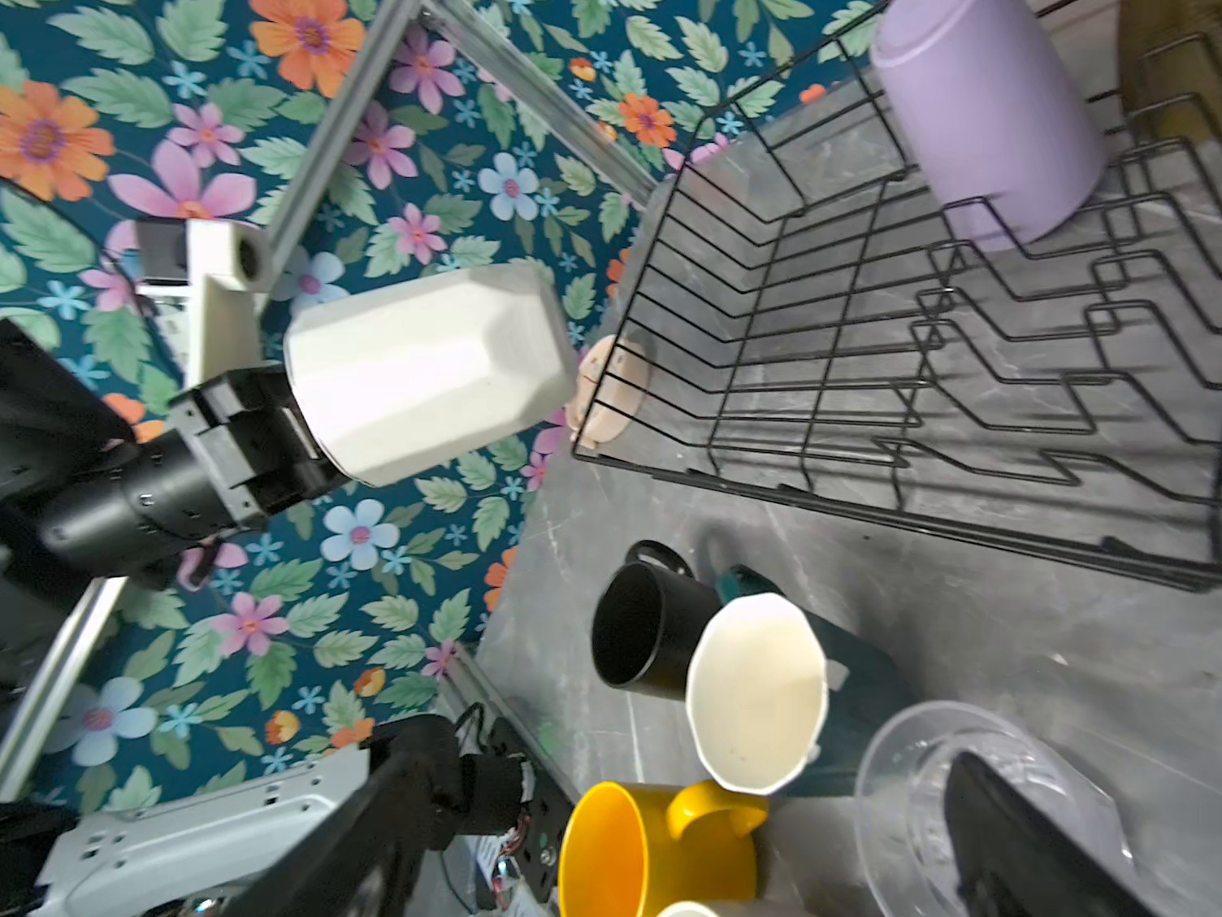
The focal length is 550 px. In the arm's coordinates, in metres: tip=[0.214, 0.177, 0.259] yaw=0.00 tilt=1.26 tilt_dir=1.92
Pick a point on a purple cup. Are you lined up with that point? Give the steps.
Purple cup: pixel (1003, 136)
Going straight down, the gripper lands at: (1105, 848)
Gap right in the picture ≈ 0.099 m (measured in the arm's xy plane; from this camera angle, the point appears left of the landing spot)
Gap up in the picture ≈ 0.275 m
Picture right, in the arm's axes = (cos(yaw), sin(yaw)) = (cos(0.00), sin(0.00)) = (1.000, 0.000)
Picture up, in the arm's axes = (-sin(yaw), cos(yaw)) = (0.000, 1.000)
Move = gap right × picture right + gap up × picture up = 0.099 × (1.000, 0.000) + 0.275 × (0.000, 1.000) = (0.099, 0.275) m
New position = tip + move = (0.214, 0.177) + (0.099, 0.275) = (0.313, 0.452) m
Length of the move = √(0.099² + 0.275²) = 0.292 m
Lined up (within 0.02 m)? 0.292 ≥ 0.02, so no
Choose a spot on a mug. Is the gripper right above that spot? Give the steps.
Mug: pixel (656, 845)
Going straight down, the gripper lands at: (1105, 848)
Gap right in the picture ≈ -0.181 m
Gap up in the picture ≈ 0.007 m
Picture right, in the arm's axes = (cos(yaw), sin(yaw)) = (cos(0.00), sin(0.00)) = (1.000, 0.000)
Picture up, in the arm's axes = (-sin(yaw), cos(yaw)) = (0.000, 1.000)
Move = gap right × picture right + gap up × picture up = -0.181 × (1.000, 0.000) + 0.007 × (0.000, 1.000) = (-0.181, 0.007) m
New position = tip + move = (0.214, 0.177) + (-0.181, 0.007) = (0.033, 0.184) m
Length of the move = √((-0.181)² + 0.007²) = 0.181 m
Lined up (within 0.02 m)? 0.181 ≥ 0.02, so no
